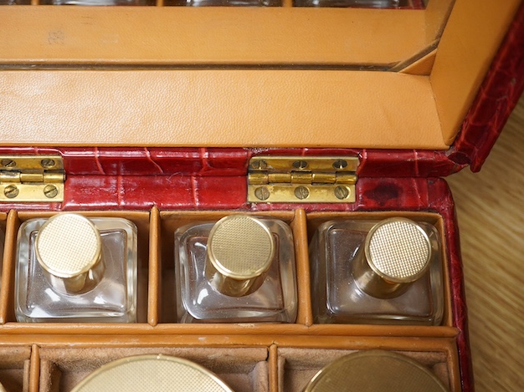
(1) The brass bottle cap located at column 238, row 254: how wide (inches)?
Solution: About 0.8 inches, judging by the image.
(2) How far is the square glass bottle located at column 377, row 272 from where the picture was taken (inches)?
Solution: The depth is 10.8 inches.
(3) How long is the brass hinge located at column 301, row 179 in actual size (inches)?
Solution: It comes to about 1.5 inches.
(4) the depth at the brass hinge located at column 301, row 179 (inches)?
Solution: Estimated at 12.0 inches.
